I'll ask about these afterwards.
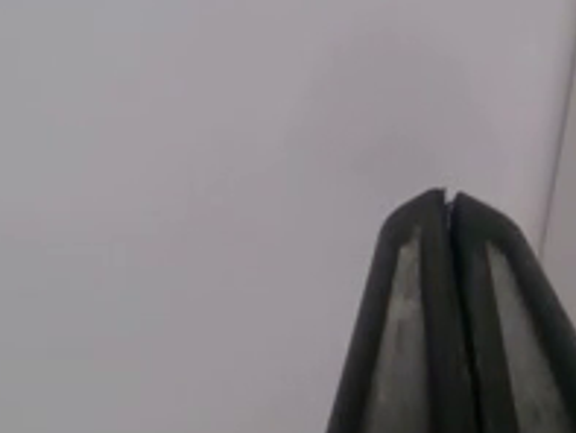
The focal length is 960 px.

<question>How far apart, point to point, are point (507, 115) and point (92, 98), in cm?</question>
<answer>Approximately 30.6 cm.</answer>
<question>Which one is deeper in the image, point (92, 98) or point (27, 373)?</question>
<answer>Point (27, 373).</answer>
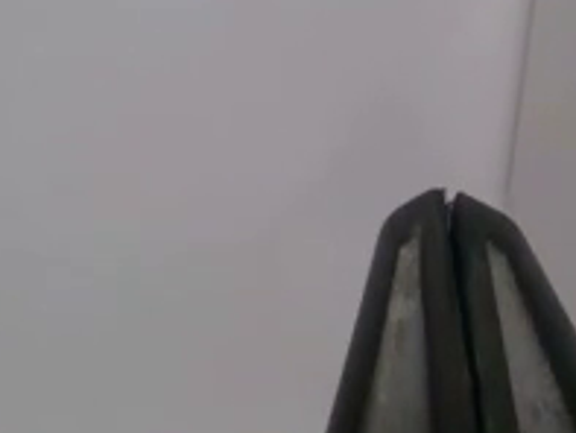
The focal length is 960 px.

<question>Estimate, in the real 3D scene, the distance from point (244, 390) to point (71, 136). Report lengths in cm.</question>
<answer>Approximately 38.1 cm.</answer>
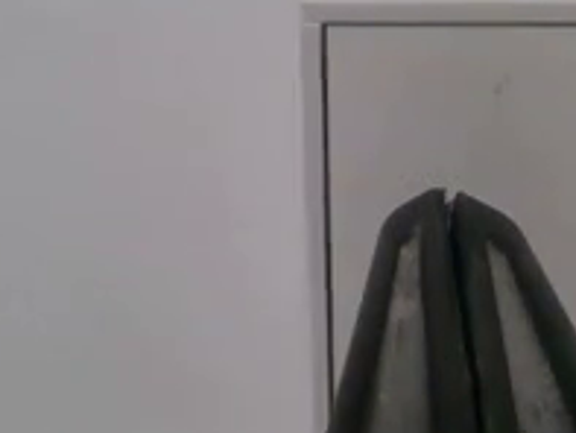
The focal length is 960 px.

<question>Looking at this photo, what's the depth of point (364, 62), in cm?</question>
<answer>Approximately 51.5 cm.</answer>
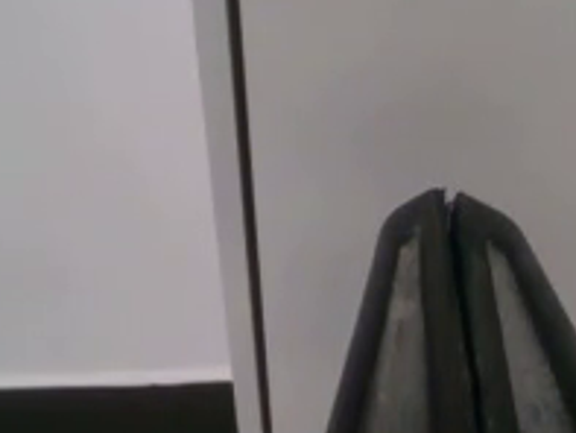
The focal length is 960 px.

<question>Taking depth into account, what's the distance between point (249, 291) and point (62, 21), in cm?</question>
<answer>Approximately 34.4 cm.</answer>
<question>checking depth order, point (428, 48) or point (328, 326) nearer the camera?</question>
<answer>Point (428, 48).</answer>
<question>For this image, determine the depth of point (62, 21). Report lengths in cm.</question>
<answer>Approximately 62.8 cm.</answer>
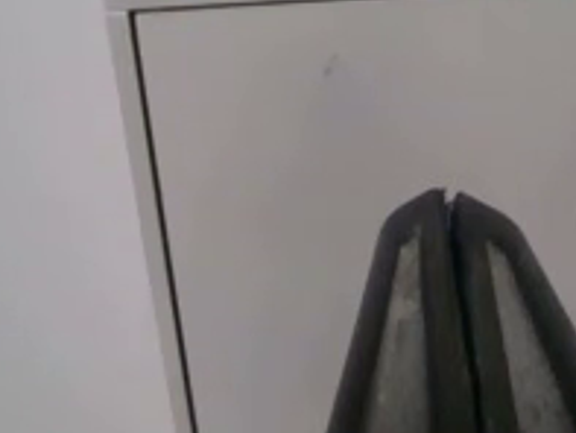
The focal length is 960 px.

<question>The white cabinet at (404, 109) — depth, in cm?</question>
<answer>Approximately 51.1 cm.</answer>
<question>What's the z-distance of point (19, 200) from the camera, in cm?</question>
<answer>Approximately 89.2 cm.</answer>
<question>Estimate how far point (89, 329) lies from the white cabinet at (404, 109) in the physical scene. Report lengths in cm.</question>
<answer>Approximately 57.4 cm.</answer>
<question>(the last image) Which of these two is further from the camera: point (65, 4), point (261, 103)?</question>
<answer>Point (65, 4).</answer>
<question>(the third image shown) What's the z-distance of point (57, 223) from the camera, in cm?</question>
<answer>Approximately 98.8 cm.</answer>
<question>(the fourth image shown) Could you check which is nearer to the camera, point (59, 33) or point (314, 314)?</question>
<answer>Point (314, 314).</answer>
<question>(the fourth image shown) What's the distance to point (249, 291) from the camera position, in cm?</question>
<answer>Approximately 34.6 cm.</answer>
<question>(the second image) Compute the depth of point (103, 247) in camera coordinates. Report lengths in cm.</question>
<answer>Approximately 102.2 cm.</answer>
